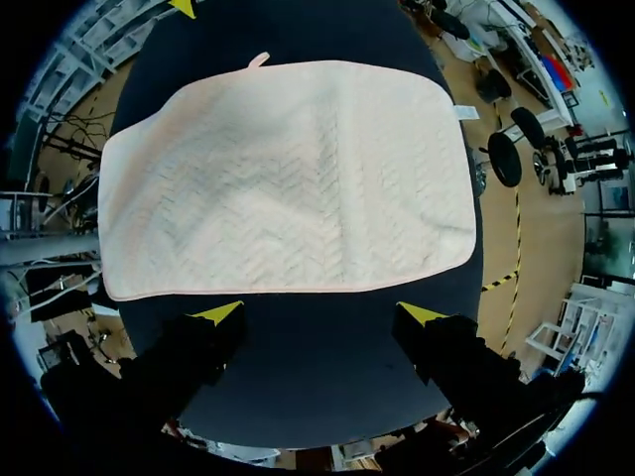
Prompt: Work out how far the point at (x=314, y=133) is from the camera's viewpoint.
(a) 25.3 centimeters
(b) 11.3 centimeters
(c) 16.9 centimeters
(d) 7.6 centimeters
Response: a

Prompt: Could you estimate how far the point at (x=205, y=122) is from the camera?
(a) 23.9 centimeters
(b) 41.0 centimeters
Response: a

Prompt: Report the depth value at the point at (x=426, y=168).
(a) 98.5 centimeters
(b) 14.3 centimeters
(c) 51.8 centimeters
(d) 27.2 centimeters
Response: d

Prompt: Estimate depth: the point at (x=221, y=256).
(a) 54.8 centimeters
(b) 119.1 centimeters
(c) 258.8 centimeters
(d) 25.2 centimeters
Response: d

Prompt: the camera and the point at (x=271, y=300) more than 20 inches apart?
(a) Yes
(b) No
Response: b

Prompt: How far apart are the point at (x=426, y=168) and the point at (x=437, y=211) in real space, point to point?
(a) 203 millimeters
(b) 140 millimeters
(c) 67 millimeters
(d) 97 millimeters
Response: c

